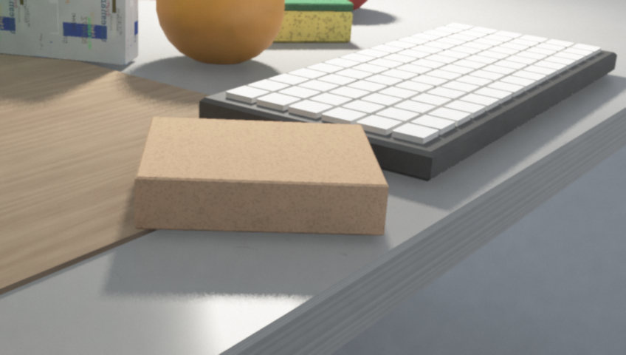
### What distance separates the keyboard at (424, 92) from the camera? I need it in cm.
about 51.1cm

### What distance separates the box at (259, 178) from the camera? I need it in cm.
about 35.1cm

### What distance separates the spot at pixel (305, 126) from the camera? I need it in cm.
about 41.9cm

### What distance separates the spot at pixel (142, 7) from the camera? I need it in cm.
about 79.1cm

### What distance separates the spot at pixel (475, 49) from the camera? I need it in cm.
about 62.0cm

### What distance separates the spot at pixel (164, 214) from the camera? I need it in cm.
about 35.0cm

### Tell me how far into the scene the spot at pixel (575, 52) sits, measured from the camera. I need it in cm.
about 63.2cm

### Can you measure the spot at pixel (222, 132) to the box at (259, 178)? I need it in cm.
about 5.7cm

